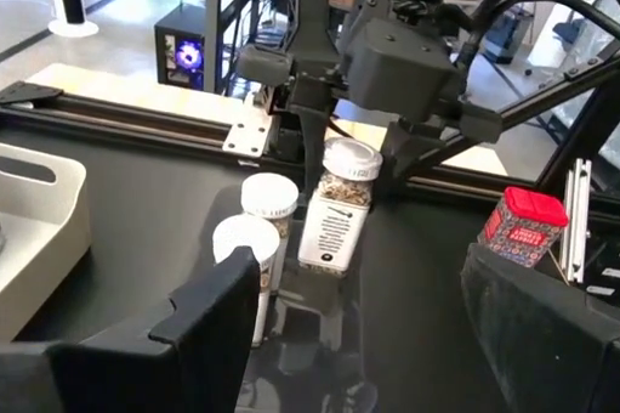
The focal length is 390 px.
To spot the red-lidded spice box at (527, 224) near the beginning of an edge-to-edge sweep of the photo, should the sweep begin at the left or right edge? Right.
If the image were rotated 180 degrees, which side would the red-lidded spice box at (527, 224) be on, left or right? Left.
